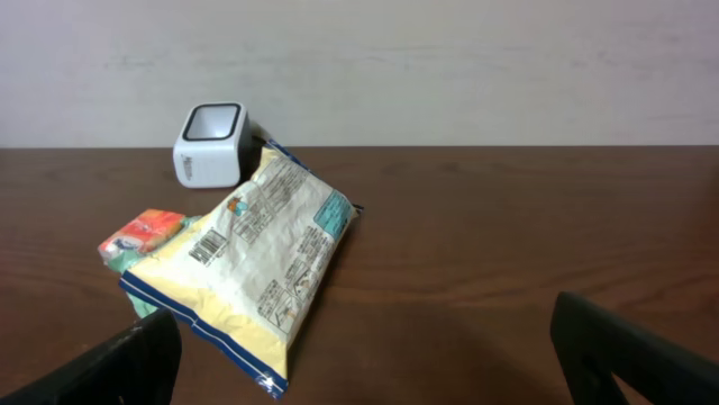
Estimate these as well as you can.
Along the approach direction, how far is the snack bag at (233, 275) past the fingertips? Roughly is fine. 14cm
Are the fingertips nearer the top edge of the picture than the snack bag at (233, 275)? no
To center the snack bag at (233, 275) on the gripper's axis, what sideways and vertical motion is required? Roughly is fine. 9cm left; 8cm down
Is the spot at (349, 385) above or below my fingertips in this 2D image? below
